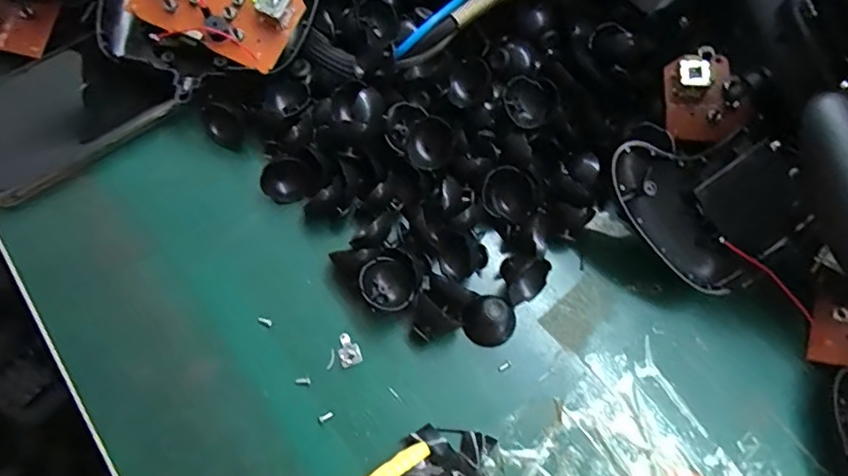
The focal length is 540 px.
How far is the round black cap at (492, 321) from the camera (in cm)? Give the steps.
Endpoints: (461, 321), (516, 321)
Actual size ~ 2.7 cm
Apparent size = 516 - 461 = 55 px
Depth = focal length * actual size / apparent size = 540 * 2.7 / 55 = 26.5 cm
